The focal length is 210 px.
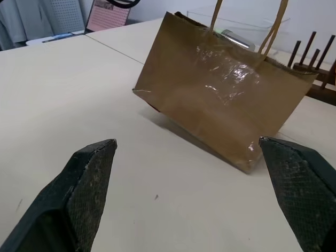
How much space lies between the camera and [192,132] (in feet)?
0.929

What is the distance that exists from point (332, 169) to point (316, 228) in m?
0.019

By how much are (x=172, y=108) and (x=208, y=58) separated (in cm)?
8.1

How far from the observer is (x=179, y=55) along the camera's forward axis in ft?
0.896

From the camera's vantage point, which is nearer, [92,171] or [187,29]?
[92,171]

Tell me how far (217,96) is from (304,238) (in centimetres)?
20.7

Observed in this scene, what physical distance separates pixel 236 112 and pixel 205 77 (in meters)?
0.058

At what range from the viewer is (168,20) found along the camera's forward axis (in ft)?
0.892

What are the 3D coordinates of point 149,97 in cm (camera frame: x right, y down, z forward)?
(-2.6, -4.0, 30.0)

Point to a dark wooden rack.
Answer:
[322,72]

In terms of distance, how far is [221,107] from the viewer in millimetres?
262

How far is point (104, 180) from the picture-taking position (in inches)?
3.44

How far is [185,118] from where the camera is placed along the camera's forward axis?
28.3 centimetres

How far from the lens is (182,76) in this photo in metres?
0.277

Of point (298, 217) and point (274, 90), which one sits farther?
point (274, 90)

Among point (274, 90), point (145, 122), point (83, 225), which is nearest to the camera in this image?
point (83, 225)

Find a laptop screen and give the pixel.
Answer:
[107, 13]

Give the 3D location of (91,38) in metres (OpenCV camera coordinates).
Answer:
(-0.234, -0.269, 0.635)

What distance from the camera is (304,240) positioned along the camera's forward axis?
0.231ft

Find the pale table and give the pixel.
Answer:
[67,88]

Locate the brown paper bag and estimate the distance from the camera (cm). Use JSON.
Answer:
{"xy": [222, 92], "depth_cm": 26.1}
